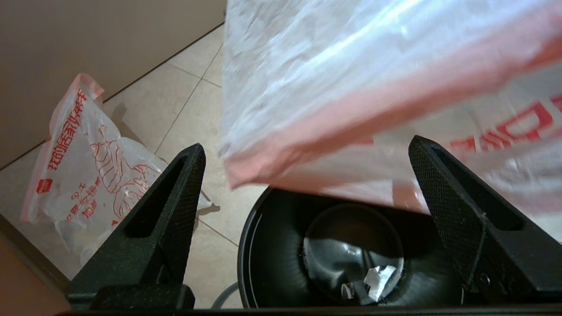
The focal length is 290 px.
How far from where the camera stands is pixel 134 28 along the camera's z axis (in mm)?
738

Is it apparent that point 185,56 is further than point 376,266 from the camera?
Yes

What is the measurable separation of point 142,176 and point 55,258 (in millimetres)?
386

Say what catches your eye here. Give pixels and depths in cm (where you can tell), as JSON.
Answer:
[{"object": "black bin", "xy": [272, 245]}, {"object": "white paper scrap", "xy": [379, 279], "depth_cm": 49.9}]

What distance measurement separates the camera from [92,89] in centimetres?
65.8

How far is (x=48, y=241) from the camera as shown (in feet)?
2.540

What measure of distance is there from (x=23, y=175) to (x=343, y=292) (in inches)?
38.98

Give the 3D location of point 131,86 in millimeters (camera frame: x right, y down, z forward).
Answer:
(-445, -225, 835)

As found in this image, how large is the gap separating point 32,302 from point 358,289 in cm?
70.1

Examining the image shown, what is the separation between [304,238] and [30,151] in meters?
0.901

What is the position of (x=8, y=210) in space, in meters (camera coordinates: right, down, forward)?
(-0.820, 0.145, 0.841)

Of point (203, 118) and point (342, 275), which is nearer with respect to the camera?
point (342, 275)

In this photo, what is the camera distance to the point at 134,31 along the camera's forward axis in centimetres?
74.4

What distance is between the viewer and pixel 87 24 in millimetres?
670

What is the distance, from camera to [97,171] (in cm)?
66.0

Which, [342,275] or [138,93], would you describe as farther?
[138,93]

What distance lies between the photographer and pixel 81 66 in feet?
2.448

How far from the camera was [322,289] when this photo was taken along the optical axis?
0.544 metres
